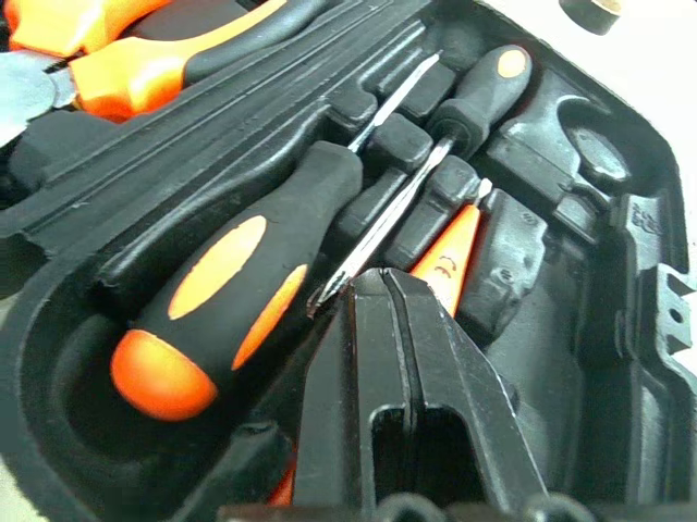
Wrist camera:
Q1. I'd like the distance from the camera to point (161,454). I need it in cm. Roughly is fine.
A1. Approx. 8 cm.

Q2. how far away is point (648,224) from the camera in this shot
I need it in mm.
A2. Approx. 157 mm.

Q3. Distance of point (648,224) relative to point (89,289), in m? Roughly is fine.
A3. Approx. 0.18 m.

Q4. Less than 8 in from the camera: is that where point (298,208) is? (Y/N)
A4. Y.

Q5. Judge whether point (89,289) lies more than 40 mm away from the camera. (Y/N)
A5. Y.

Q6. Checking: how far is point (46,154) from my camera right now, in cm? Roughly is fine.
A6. Approx. 8 cm.

